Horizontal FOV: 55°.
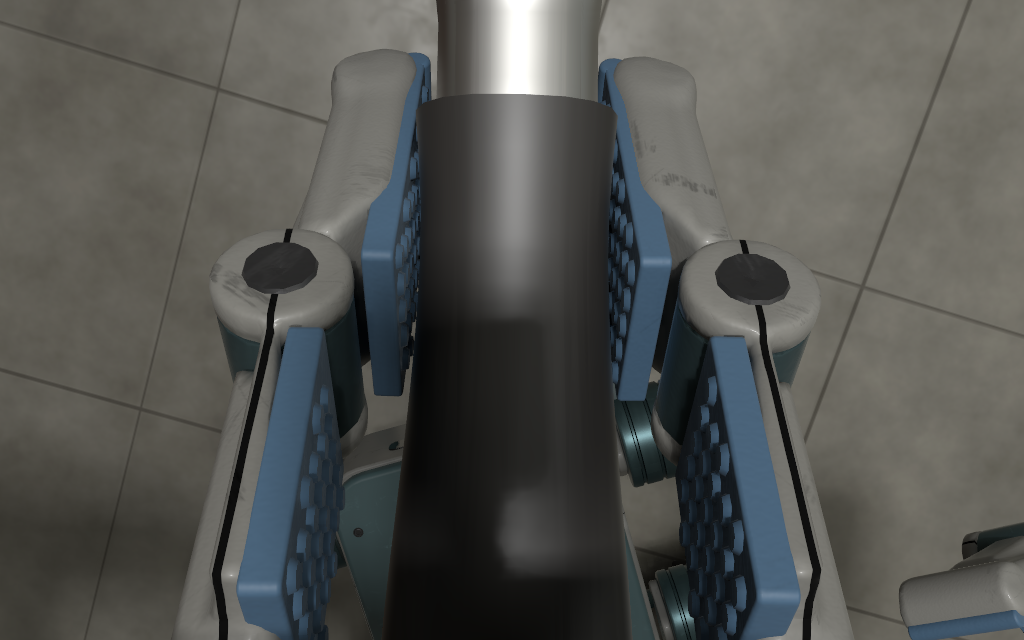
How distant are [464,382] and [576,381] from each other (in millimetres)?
13

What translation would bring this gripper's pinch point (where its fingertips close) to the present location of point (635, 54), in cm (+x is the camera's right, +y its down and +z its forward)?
(14.3, -28.9, 99.2)

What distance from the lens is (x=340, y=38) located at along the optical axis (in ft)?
3.67

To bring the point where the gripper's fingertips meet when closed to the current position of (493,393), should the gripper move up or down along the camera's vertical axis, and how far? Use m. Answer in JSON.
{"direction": "down", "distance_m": 0.027}

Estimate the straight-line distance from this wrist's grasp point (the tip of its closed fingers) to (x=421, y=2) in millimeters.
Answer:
1041

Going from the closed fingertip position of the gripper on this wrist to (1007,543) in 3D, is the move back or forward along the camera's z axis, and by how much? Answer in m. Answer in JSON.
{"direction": "forward", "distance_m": 0.097}

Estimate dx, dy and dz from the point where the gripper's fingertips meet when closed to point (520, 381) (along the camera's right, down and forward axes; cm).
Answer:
(0.1, 2.5, -2.4)

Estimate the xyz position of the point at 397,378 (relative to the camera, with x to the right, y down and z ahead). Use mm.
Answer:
(-14, 7, 120)

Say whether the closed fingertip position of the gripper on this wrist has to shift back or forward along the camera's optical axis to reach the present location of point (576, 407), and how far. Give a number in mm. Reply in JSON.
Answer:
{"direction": "back", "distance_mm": 23}

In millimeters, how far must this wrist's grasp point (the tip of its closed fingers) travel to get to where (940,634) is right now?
146

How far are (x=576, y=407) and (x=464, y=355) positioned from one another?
0.047 feet

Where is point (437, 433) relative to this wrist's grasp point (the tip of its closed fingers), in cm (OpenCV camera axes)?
(-0.9, 3.1, -2.4)

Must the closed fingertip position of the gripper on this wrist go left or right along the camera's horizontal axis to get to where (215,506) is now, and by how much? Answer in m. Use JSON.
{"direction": "left", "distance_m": 0.027}

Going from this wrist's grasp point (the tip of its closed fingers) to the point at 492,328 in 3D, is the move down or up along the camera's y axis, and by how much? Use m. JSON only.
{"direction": "down", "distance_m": 0.019}

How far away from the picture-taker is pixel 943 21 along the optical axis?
1.13 m

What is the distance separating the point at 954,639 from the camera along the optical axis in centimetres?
127.6

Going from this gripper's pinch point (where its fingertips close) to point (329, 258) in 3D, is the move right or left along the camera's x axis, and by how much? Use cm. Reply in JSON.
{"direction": "left", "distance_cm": 1.9}

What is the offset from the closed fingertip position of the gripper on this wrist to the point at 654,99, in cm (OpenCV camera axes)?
(1.9, -1.1, -0.7)

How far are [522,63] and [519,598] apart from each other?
62mm

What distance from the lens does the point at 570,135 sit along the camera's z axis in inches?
4.50
